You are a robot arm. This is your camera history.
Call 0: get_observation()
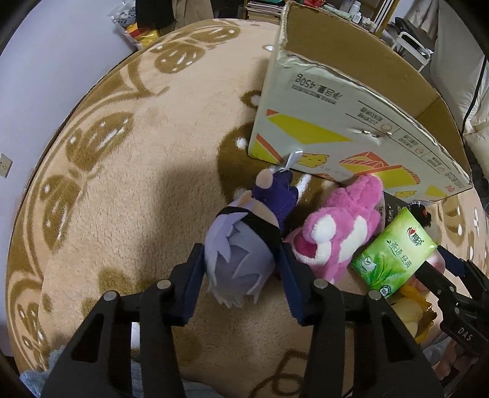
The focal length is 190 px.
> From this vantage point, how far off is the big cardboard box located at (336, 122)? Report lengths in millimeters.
95
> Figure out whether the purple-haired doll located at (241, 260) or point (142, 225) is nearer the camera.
purple-haired doll located at (241, 260)
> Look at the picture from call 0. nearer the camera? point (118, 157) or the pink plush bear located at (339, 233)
pink plush bear located at (339, 233)
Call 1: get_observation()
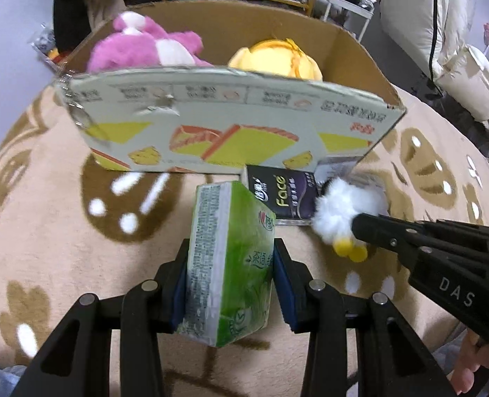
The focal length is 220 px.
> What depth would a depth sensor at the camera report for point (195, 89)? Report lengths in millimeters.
100
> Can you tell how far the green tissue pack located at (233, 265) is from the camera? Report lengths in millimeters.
89
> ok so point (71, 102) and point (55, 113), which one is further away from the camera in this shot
point (55, 113)
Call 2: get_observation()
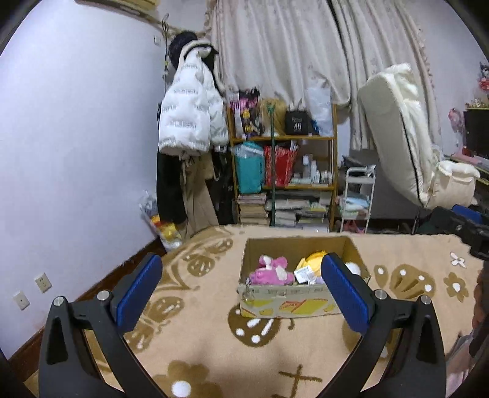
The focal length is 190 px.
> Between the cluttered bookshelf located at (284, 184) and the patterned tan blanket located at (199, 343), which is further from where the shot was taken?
cluttered bookshelf
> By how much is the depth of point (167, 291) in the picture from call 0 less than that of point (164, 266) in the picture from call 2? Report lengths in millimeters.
446
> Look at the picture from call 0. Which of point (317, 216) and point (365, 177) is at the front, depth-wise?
point (317, 216)
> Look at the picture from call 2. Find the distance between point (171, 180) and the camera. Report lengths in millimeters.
1106
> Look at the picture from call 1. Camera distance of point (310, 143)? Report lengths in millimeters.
152
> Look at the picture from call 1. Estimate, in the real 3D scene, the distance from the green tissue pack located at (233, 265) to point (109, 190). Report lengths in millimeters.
147
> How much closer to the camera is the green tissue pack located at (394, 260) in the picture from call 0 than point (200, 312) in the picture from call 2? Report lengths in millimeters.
235
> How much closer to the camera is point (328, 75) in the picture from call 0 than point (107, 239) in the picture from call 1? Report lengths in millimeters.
87
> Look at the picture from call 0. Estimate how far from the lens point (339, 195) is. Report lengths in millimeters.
136
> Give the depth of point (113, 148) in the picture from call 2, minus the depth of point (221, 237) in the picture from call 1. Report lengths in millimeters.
867
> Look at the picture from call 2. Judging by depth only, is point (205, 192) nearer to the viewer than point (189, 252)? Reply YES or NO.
NO
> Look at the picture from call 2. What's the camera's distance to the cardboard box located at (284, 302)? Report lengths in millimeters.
295
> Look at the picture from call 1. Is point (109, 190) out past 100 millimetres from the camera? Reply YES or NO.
YES
